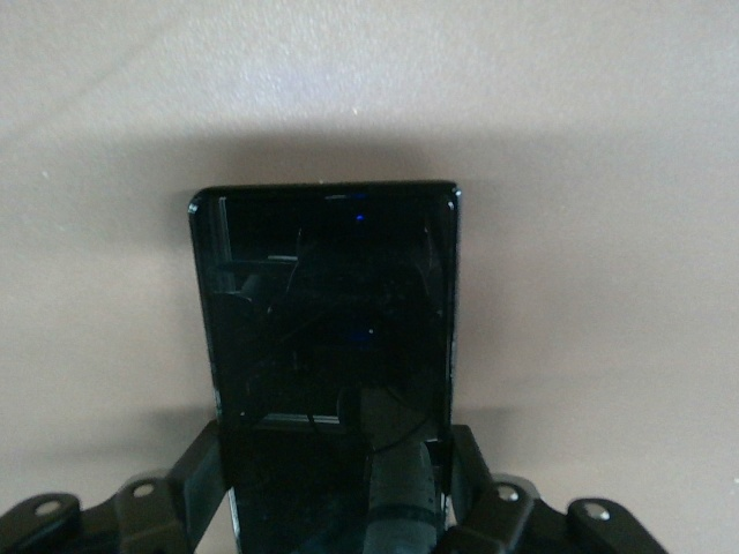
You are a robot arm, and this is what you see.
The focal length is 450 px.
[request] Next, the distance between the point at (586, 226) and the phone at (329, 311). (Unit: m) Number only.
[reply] 0.079
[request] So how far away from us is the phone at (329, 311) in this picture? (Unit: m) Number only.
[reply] 0.121
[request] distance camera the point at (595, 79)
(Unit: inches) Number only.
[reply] 4.7
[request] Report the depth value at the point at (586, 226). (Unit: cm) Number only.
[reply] 13.1
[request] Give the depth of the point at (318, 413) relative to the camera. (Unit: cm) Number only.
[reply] 13.1
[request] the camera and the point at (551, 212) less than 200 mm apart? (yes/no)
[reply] yes
